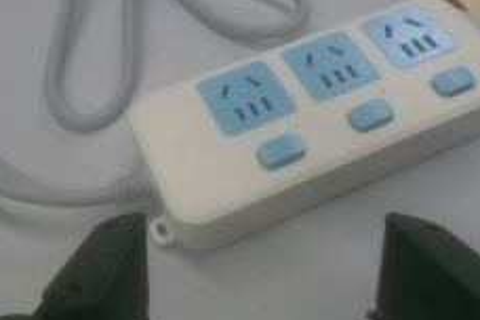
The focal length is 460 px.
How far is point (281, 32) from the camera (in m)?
0.244
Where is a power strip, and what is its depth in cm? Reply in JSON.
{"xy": [327, 121], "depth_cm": 19.0}
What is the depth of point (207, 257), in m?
0.195
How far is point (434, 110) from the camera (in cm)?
19.1
